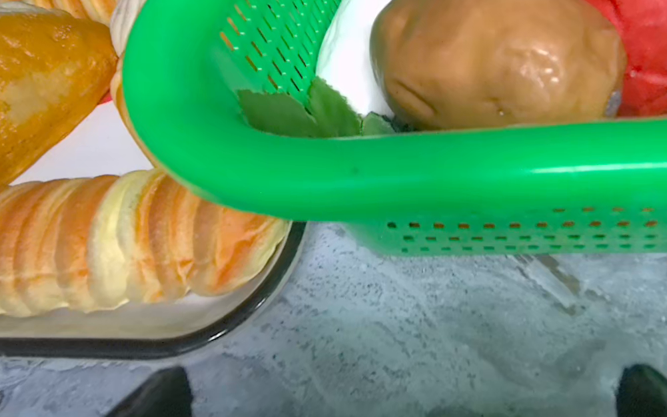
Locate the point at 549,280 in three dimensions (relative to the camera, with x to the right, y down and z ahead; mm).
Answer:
(79, 24, 157)

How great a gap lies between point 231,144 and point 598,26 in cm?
10.3

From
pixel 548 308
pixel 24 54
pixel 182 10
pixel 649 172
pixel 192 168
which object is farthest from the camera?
pixel 24 54

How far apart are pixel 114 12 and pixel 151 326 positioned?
181 millimetres

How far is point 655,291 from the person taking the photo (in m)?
0.143

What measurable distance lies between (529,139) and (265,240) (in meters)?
0.114

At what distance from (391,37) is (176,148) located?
0.237 feet

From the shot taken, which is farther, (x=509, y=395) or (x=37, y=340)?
(x=37, y=340)

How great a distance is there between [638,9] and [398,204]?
4.34 inches

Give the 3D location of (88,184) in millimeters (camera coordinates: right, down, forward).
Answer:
(-94, -11, 195)

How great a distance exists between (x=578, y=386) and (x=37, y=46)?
0.285 meters

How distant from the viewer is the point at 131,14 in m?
0.254

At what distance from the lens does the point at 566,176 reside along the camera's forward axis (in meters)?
0.070

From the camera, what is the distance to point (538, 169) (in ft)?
0.235

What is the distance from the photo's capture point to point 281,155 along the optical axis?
91 millimetres

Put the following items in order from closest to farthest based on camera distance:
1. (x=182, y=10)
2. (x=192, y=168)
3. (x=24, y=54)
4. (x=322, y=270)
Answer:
(x=192, y=168), (x=182, y=10), (x=322, y=270), (x=24, y=54)

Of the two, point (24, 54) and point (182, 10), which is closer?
point (182, 10)

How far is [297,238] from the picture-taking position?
0.587 ft

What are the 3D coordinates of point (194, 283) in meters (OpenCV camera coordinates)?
(-0.048, 0.023, 0.177)

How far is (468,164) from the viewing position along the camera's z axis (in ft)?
0.250

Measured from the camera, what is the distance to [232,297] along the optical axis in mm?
173

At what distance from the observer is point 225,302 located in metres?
0.174
